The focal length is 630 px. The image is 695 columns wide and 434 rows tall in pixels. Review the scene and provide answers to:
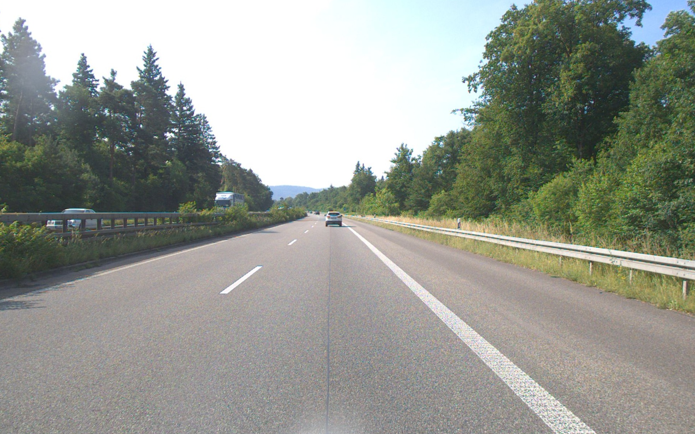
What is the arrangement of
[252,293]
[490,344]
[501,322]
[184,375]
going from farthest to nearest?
1. [252,293]
2. [501,322]
3. [490,344]
4. [184,375]

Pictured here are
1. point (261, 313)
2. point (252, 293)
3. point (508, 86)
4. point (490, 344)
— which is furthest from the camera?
point (508, 86)

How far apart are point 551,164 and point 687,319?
179 ft

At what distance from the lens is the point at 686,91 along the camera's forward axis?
106 feet

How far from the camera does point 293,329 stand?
8130mm

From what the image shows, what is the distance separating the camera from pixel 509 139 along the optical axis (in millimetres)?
62647

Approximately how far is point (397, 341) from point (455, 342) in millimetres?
684

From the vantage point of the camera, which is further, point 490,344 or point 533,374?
point 490,344

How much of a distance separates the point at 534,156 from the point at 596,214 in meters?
22.6

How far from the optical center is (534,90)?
212 feet

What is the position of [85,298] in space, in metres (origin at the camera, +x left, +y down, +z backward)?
(4.54, 1.34, -10.87)

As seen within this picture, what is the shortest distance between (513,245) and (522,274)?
6323 mm

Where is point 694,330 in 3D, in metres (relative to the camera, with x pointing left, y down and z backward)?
(-4.54, 1.42, -8.18)

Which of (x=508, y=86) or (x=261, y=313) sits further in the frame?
(x=508, y=86)

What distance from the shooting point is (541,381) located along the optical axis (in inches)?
224

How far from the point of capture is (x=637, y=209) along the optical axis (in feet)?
105

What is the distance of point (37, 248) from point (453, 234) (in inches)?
855

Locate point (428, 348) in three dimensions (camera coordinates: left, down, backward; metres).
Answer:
(-0.90, 1.40, -7.01)

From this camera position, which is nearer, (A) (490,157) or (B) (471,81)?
(B) (471,81)

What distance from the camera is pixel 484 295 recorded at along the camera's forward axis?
1157 centimetres

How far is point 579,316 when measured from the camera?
9.24 metres

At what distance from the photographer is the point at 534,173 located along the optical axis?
59445 millimetres

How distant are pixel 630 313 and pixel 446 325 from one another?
126 inches
